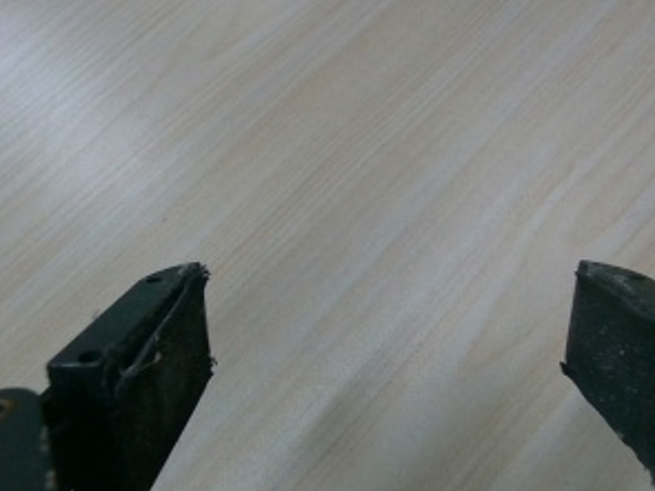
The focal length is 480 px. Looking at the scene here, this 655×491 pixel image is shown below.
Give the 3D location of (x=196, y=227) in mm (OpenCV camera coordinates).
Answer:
(-47, -6, 175)

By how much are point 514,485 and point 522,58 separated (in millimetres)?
145

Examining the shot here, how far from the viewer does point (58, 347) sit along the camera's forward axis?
0.540ft

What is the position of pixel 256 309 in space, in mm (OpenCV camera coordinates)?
(-22, 20, 153)

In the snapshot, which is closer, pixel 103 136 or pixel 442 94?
pixel 442 94

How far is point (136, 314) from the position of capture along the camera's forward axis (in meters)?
0.077

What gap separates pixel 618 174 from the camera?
145 millimetres

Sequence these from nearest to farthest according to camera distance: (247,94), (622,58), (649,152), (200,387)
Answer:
1. (200,387)
2. (649,152)
3. (622,58)
4. (247,94)

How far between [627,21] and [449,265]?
120 mm

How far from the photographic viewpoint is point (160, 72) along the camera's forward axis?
225 mm

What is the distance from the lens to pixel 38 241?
0.628ft

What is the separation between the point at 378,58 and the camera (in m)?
0.195

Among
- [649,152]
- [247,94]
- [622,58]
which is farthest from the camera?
[247,94]

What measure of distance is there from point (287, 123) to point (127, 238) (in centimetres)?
7.4

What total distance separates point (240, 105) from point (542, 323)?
143mm

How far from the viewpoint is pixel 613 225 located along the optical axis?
0.450 feet

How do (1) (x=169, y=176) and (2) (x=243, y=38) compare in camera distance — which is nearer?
(1) (x=169, y=176)

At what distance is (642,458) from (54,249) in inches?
7.63

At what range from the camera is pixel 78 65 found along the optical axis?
0.245 meters

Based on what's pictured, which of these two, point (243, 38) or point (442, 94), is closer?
point (442, 94)

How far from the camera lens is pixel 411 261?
148 mm

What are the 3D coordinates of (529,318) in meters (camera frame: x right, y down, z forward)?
(0.056, 0.020, 0.131)
